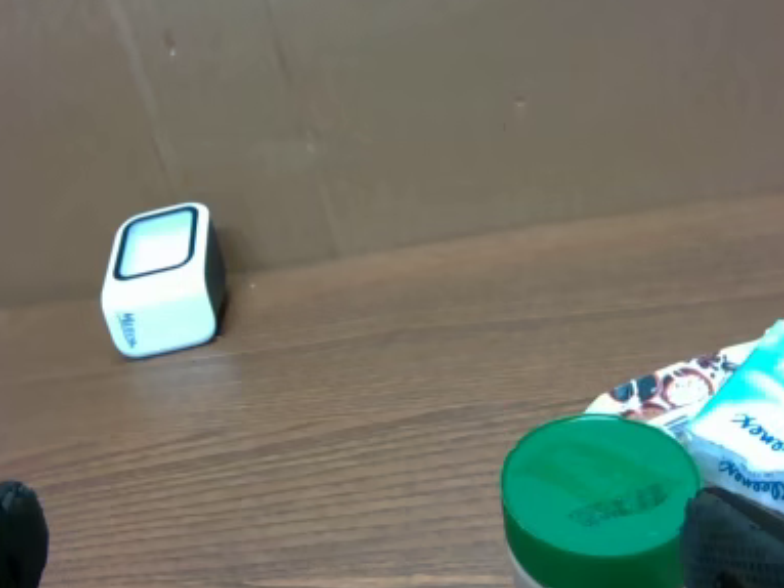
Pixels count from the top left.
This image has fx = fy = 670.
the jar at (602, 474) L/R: right
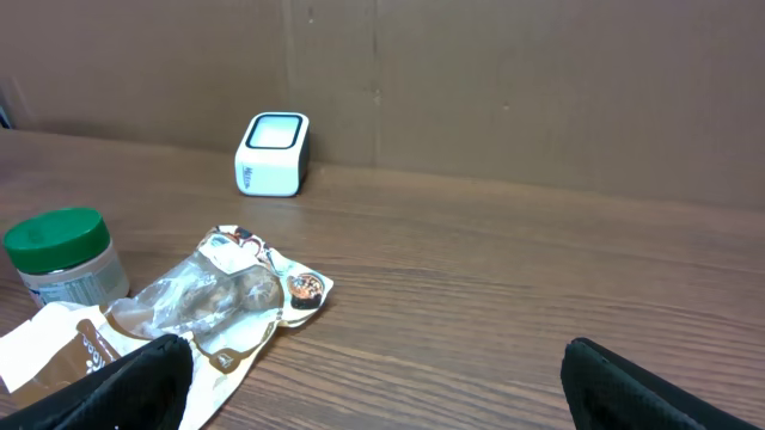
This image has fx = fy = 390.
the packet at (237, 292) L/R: left
